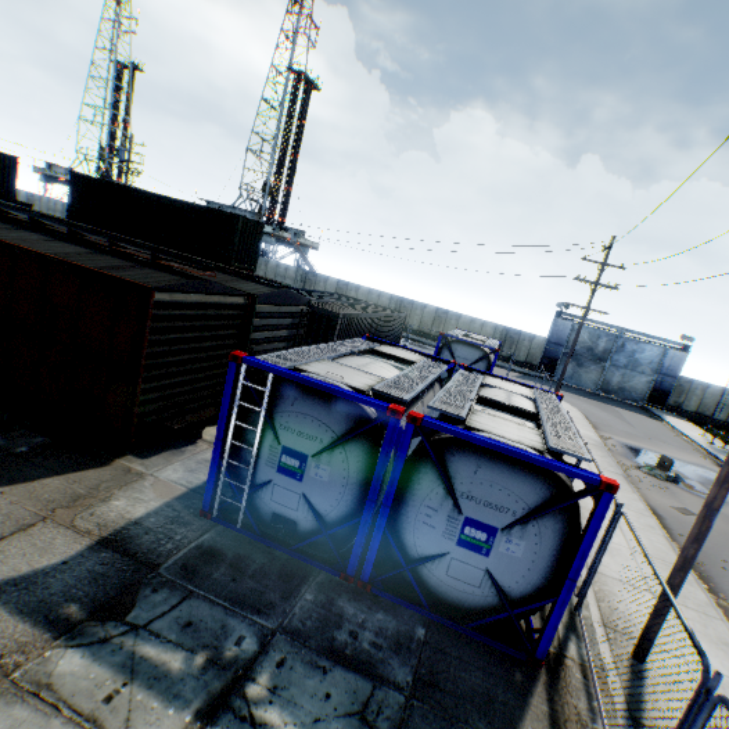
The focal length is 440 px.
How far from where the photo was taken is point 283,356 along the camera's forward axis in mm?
8093

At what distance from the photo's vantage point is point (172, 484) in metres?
8.59

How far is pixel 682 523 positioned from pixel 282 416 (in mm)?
14091

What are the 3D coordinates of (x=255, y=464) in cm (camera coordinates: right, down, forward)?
(-181, 170, 740)

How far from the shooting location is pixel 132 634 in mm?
5273

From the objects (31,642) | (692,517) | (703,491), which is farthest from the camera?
(703,491)

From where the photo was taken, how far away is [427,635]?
6320 millimetres

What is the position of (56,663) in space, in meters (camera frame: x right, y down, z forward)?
(-3.30, 3.22, 4.74)

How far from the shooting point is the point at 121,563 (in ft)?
20.8

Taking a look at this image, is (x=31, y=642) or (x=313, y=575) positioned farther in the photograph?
(x=313, y=575)

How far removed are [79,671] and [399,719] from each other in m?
3.57

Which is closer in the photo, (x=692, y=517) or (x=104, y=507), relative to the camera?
(x=104, y=507)

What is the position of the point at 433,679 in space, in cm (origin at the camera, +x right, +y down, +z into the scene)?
(90, 415, 559)

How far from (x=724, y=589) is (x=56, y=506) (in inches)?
565

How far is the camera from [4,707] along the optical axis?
422cm

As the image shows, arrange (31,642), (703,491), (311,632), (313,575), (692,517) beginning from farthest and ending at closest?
(703,491), (692,517), (313,575), (311,632), (31,642)

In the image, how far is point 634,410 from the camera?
35.5 meters

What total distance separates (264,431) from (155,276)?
14.0ft

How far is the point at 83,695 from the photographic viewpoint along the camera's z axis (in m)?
4.48

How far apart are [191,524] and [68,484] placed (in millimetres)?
2314

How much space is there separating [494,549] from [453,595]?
43.2 inches

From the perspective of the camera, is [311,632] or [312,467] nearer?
[311,632]

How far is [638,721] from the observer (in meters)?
5.68
